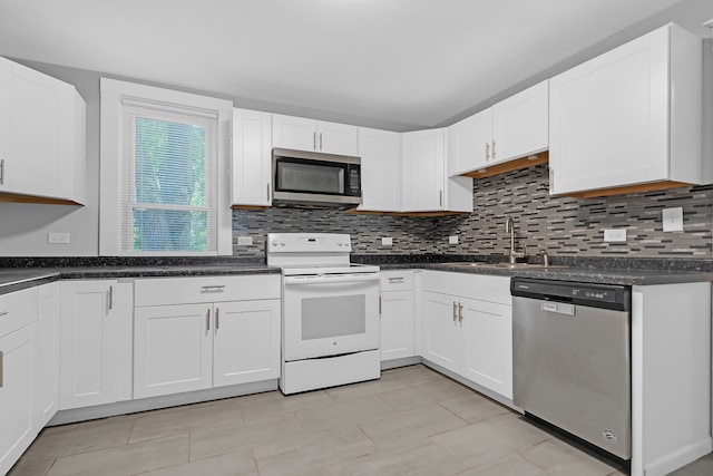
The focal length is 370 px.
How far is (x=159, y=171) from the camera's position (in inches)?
123

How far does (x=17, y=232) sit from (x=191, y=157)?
1.32m

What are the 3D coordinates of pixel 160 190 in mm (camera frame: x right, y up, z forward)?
(-1648, 404, 3131)

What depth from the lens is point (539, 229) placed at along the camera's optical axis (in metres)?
2.91

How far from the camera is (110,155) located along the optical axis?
2918 mm

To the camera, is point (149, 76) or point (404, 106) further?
point (404, 106)

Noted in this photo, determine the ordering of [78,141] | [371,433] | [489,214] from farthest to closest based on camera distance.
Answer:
[489,214]
[78,141]
[371,433]

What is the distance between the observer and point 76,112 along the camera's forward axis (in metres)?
2.67

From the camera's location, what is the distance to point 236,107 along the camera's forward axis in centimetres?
337

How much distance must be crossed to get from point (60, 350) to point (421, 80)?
3.15 metres

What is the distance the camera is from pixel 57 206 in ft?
9.06

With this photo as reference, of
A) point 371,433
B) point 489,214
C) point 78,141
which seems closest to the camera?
point 371,433

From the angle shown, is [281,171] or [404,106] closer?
[281,171]

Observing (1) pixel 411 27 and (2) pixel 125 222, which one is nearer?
(1) pixel 411 27

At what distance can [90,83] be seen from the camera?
9.44 ft

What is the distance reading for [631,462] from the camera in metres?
1.69

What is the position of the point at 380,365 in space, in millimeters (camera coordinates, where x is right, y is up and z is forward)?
(202, -1070, 3129)

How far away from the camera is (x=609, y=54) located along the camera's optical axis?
2080 mm

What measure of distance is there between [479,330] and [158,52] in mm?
2991

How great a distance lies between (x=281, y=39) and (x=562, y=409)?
2782mm

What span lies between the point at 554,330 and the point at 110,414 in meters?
2.72

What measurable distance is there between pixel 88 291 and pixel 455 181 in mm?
2998

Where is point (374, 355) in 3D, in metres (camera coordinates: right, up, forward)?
(0.15, -0.94, 2.99)
